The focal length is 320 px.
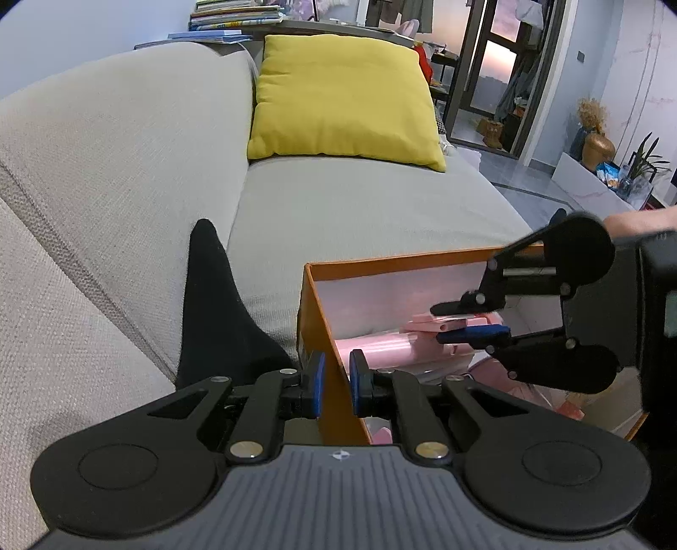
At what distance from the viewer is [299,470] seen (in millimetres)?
54

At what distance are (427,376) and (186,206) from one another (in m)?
0.284

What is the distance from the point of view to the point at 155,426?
0.201 ft

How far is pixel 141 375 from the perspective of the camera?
0.619ft

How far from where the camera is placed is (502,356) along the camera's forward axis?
0.716 ft

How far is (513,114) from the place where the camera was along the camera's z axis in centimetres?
235.2

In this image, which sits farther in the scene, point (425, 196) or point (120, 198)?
point (425, 196)

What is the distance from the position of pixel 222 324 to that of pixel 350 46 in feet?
2.339

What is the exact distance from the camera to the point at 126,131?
21.2 cm

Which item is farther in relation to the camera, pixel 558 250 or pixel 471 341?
pixel 471 341

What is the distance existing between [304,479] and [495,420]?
46 millimetres

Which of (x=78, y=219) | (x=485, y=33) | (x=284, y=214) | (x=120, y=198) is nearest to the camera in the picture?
(x=78, y=219)

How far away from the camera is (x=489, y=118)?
2.881 metres

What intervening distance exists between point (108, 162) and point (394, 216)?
39.7cm

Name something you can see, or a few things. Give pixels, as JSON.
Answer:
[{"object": "orange box", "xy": [322, 322]}]

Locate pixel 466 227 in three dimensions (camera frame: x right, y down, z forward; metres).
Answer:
(0.215, -0.093, 0.497)

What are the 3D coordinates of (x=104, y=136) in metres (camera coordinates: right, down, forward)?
(-0.189, -0.118, 0.184)

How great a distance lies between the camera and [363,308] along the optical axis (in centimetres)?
24.2
